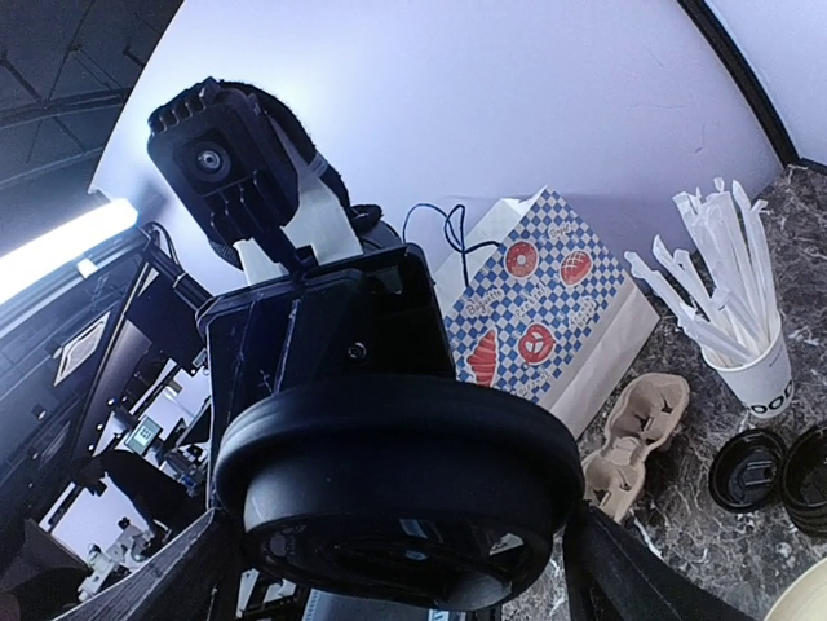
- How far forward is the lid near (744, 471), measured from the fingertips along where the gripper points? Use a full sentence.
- Measured along the approach axis, the fingertips are short of the lid near (744, 471) by 168 millimeters.
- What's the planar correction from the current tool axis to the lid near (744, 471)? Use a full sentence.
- To line the gripper up with the lid near (744, 471) in its own frame, it should move 341 millimeters to the right and 198 millimeters down.
